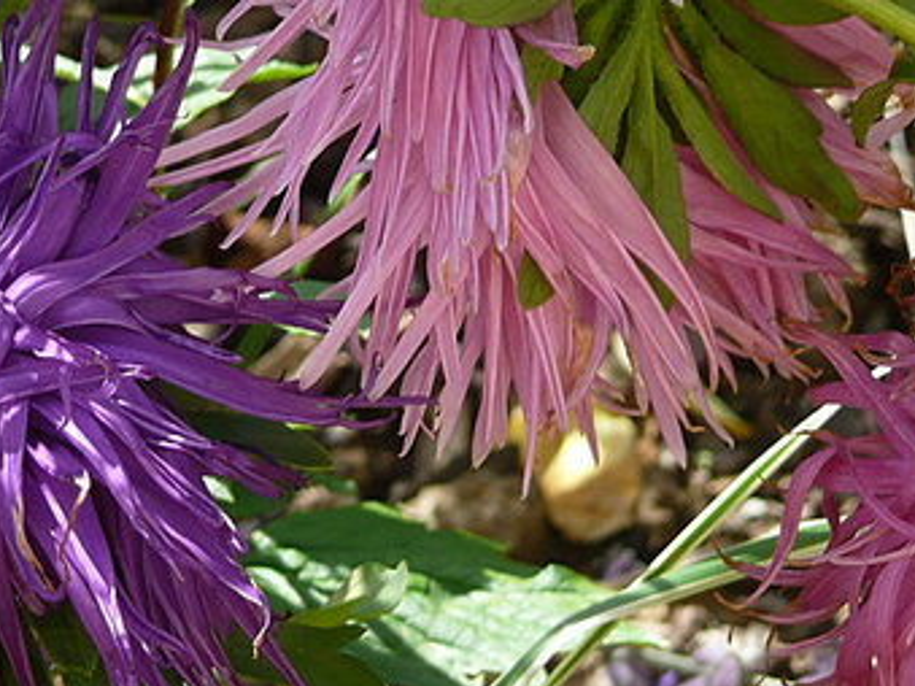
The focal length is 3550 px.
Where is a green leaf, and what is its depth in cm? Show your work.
Position in the image: (435, 600)
Edges: (249, 546), (646, 638)
Span in the image = sqrt((646 - 249)^2 + (638 - 546)^2) = 408 px
Physical span ≈ 5.6 cm
Distance from the camera = focal length * physical span / span in the image = 3550 * 5.6 / 408 = 48.7 cm
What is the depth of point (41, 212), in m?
0.37
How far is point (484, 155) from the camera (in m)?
0.35
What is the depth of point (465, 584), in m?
0.49
